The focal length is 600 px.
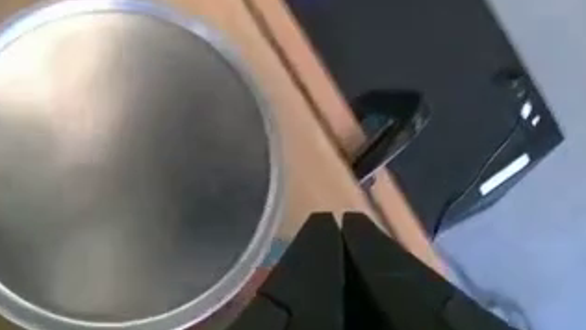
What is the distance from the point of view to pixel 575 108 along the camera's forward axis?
1323mm

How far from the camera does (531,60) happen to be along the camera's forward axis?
128.3 centimetres

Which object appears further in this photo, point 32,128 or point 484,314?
point 32,128

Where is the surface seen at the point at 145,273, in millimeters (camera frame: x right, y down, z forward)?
(-31, 22, 125)

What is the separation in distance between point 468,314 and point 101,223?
0.08 m

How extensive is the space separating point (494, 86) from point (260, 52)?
2.025ft

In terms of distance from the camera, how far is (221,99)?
122 mm

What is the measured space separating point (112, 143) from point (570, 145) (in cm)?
137.1

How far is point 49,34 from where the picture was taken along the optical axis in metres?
0.11

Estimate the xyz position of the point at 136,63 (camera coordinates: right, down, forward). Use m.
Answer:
(-0.031, -0.020, 0.118)

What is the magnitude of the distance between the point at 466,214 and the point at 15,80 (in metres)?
0.75

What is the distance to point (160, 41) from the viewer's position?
0.386 ft

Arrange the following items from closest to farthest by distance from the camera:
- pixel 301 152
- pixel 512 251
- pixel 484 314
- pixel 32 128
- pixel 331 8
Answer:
pixel 484 314 → pixel 32 128 → pixel 301 152 → pixel 331 8 → pixel 512 251

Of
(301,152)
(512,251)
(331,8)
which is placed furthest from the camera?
(512,251)

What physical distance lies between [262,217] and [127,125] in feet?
0.11

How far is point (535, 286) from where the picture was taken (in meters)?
1.37

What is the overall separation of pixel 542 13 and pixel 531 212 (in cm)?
42.6

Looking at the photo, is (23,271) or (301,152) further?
(301,152)

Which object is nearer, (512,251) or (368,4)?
(368,4)

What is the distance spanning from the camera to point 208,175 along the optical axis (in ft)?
0.41

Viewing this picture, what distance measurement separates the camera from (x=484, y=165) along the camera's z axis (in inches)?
30.78

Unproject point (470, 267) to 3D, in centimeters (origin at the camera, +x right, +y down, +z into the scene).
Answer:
(38.2, 22.1, 133.3)

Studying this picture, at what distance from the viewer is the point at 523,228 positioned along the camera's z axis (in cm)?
134.3
